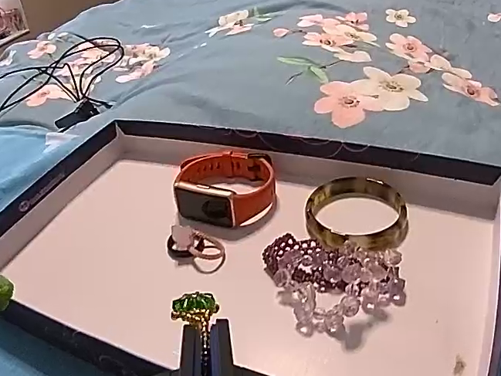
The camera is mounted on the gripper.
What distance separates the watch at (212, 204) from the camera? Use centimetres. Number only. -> 28.7
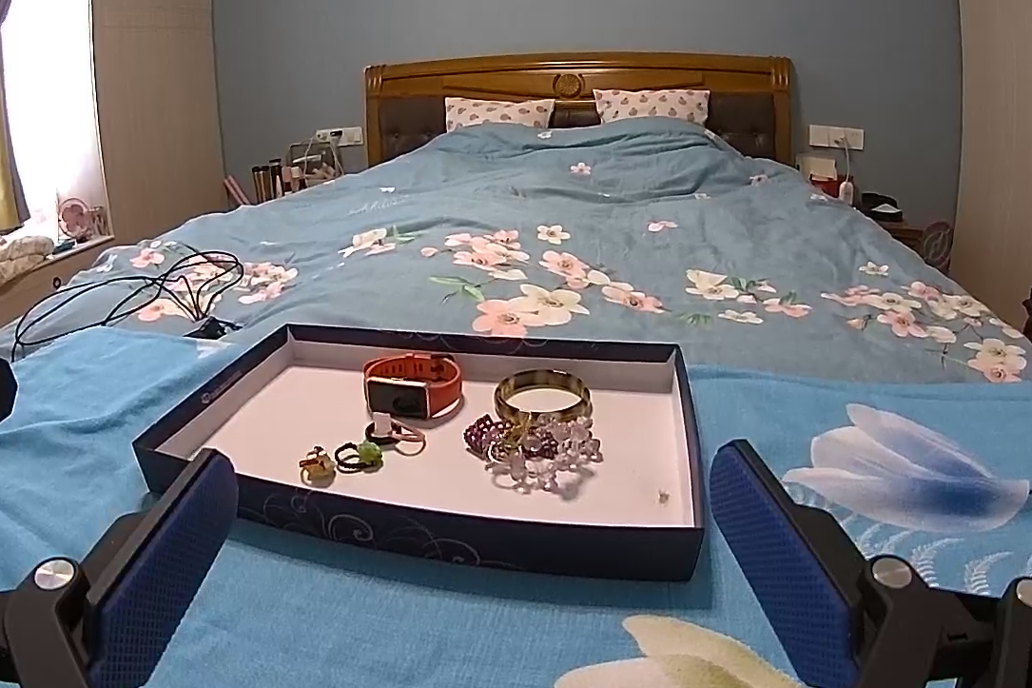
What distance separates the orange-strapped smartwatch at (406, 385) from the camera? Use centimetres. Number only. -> 36.1
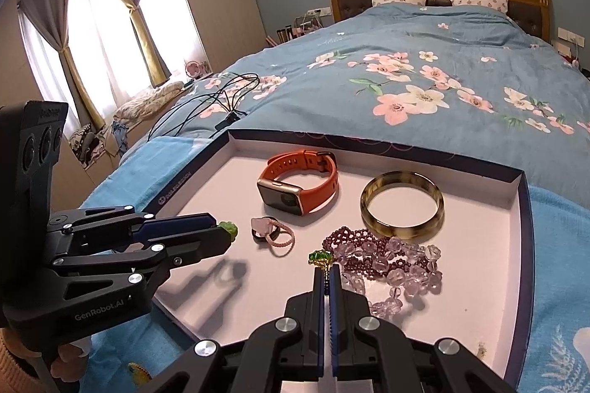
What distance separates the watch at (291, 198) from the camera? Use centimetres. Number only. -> 18.8
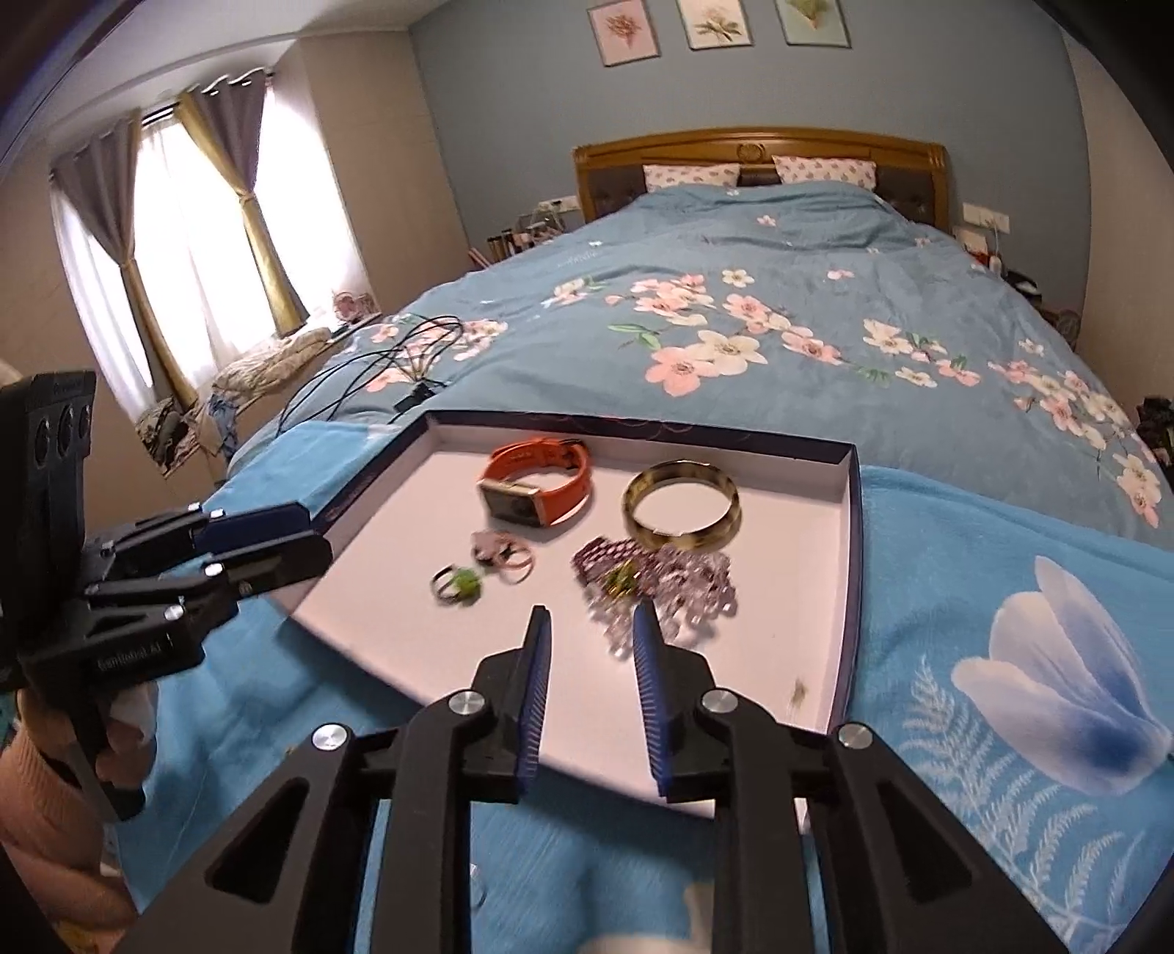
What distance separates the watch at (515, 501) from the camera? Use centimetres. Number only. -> 24.3
